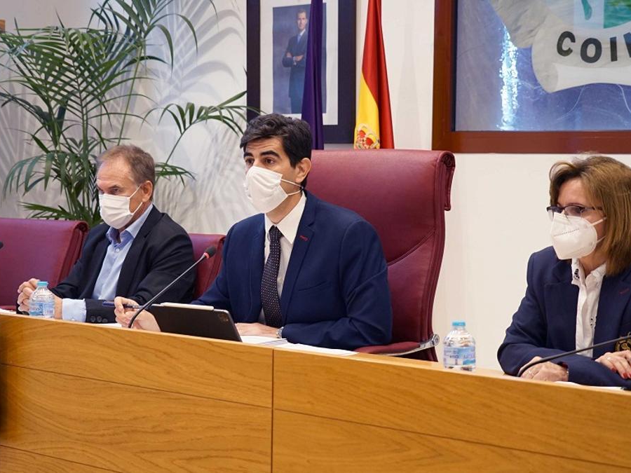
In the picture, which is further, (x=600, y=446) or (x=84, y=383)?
(x=84, y=383)

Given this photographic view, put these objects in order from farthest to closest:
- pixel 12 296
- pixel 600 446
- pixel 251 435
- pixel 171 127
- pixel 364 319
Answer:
pixel 171 127
pixel 12 296
pixel 364 319
pixel 251 435
pixel 600 446

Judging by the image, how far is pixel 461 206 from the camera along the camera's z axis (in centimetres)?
383

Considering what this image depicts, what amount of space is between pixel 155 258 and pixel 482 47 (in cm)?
153

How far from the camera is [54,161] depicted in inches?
174

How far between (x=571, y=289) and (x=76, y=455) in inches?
50.0

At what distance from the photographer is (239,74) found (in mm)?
4420

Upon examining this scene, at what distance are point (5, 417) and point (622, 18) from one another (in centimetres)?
247

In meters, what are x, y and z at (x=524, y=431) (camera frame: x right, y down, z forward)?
(0.36, 0.34, 1.68)

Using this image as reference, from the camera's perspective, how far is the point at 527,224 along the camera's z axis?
12.0 ft

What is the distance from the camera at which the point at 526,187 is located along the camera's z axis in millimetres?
3665

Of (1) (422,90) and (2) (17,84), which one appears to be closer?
(1) (422,90)

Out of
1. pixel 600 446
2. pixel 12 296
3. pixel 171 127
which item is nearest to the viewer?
pixel 600 446

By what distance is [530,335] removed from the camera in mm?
2484

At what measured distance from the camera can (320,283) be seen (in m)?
2.84

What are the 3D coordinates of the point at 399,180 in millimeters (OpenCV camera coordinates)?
(258, -173, 2970)

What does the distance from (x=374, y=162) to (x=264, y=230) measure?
1.33 feet

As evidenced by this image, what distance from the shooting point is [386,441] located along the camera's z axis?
1.83 m

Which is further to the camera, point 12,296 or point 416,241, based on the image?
point 12,296

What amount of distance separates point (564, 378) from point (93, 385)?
3.56 feet

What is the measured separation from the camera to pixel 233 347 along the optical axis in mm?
2048

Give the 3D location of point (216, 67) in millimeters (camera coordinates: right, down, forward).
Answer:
(-460, -788, 4493)

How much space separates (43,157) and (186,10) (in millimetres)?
975
